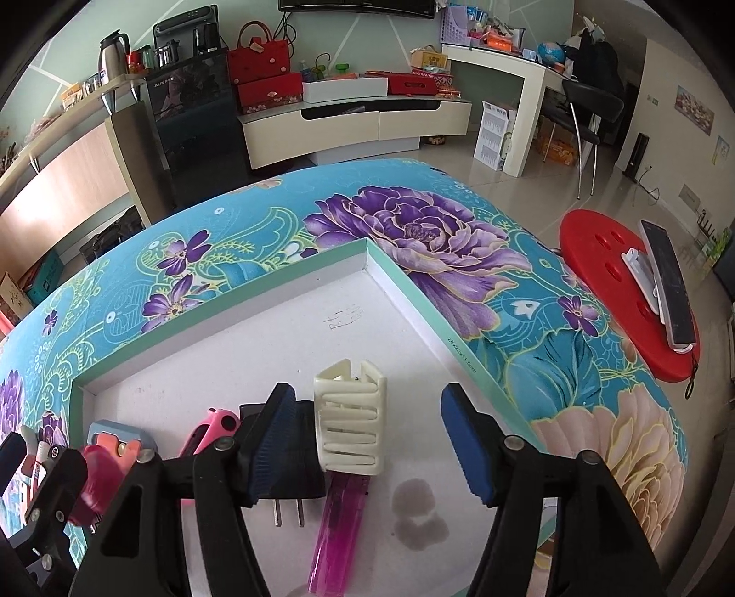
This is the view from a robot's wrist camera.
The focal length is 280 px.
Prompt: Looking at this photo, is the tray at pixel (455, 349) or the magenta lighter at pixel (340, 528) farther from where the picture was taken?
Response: Looks like the tray.

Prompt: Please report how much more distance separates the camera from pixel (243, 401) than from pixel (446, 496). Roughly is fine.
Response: Close to 4 centimeters.

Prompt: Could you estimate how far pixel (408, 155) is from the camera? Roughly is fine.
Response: Looks like 140 centimeters.

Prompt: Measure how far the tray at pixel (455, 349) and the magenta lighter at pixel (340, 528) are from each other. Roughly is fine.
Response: 12 centimeters or so.

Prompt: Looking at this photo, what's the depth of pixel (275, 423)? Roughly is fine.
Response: 9 centimeters or so.

